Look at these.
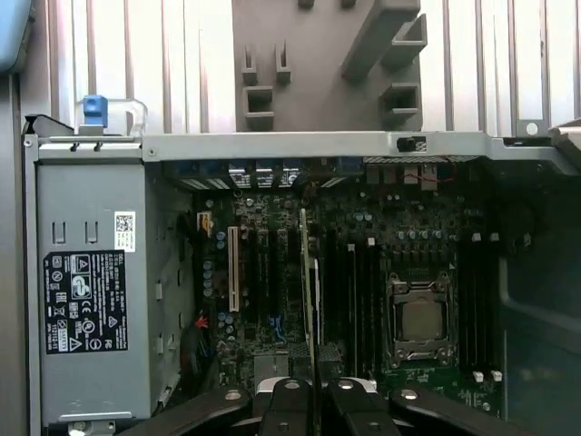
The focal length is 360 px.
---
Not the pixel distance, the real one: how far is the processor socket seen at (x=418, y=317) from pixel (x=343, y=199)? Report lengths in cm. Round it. 15
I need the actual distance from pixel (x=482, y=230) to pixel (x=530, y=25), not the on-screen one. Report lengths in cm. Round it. 25
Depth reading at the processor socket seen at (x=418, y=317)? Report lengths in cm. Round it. 38
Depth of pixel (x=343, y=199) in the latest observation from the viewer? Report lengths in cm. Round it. 38
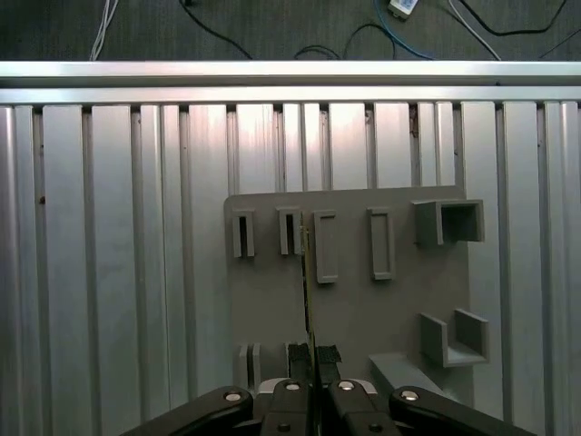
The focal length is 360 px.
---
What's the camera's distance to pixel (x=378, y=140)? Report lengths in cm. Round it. 31
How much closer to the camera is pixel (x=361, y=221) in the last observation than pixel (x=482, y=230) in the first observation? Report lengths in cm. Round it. 9
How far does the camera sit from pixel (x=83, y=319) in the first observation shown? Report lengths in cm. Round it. 23
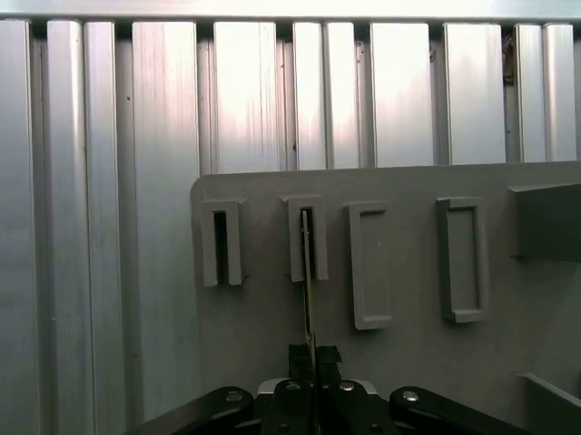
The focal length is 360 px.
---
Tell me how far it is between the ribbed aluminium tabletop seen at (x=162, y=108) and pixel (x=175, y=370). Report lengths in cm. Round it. 13
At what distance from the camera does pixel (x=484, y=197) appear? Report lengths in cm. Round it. 18
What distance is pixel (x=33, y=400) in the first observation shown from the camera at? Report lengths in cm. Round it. 22
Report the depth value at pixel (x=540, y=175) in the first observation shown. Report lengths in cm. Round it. 30
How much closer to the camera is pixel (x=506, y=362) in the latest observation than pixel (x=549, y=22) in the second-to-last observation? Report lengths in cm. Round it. 104
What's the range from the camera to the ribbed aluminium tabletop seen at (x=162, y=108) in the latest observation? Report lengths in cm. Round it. 18
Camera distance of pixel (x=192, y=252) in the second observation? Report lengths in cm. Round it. 30
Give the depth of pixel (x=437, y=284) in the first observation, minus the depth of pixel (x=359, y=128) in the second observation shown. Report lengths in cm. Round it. 7
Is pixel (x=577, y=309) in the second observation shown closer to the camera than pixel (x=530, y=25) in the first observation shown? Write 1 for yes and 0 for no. 1
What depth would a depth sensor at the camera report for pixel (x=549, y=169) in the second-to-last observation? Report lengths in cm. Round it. 32
